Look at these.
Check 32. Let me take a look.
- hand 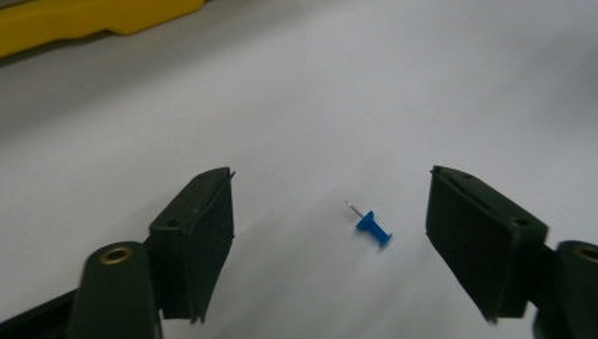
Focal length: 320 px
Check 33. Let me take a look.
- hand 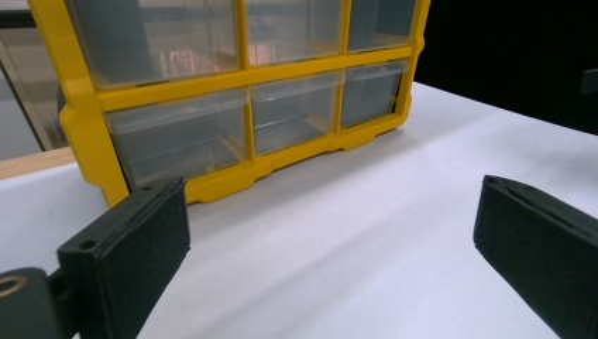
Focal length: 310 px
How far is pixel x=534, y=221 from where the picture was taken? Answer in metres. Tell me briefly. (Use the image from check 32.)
0.066 metres.
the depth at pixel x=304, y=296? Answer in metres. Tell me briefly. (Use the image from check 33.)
Looks like 0.217 metres.
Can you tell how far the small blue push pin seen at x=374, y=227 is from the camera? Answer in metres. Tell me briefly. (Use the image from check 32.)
It's 0.123 metres away.
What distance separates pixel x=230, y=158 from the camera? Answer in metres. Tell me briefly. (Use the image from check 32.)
0.139 metres.
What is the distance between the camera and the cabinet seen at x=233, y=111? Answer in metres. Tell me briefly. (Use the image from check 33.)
It's about 0.287 metres away.
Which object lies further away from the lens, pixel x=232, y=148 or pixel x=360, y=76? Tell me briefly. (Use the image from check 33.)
I think pixel x=360, y=76.
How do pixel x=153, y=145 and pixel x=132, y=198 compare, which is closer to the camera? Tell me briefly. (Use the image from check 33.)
It looks like pixel x=132, y=198 is nearer.
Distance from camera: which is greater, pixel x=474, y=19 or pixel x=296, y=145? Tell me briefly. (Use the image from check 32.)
Farther: pixel x=474, y=19
